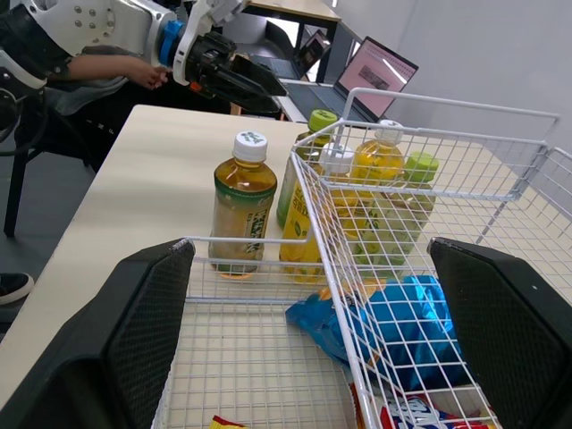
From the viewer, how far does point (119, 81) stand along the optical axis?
1.084 m

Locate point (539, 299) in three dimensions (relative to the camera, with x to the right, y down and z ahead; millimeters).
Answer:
(47, 16, 65)

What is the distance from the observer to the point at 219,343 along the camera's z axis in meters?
0.308

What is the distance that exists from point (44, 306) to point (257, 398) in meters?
0.209

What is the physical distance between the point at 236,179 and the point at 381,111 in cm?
85.0

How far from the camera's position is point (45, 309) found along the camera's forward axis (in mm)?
309

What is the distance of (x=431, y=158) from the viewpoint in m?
0.328

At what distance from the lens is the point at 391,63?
1053 mm

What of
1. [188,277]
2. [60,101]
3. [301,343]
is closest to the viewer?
[188,277]

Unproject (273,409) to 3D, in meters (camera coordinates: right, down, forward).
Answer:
(-0.011, 0.150, 0.269)

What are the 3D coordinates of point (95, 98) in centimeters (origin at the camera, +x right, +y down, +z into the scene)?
(-57.9, -35.0, 104.1)

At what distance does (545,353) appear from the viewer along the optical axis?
0.060 m

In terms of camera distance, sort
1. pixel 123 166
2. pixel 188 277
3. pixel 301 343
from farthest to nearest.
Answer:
pixel 123 166 → pixel 301 343 → pixel 188 277

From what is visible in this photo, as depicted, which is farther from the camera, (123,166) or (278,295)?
(123,166)

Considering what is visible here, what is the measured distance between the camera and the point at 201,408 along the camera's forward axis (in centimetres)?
26.1

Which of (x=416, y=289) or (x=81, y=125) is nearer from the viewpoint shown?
(x=416, y=289)

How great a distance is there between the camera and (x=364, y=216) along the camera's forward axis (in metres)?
0.344

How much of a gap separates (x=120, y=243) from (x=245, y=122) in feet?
1.228

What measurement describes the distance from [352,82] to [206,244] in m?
0.958

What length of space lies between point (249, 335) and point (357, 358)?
0.214 meters

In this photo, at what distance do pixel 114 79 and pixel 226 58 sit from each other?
2.925ft

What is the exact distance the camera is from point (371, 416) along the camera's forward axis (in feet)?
0.354

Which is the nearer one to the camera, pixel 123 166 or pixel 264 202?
pixel 264 202
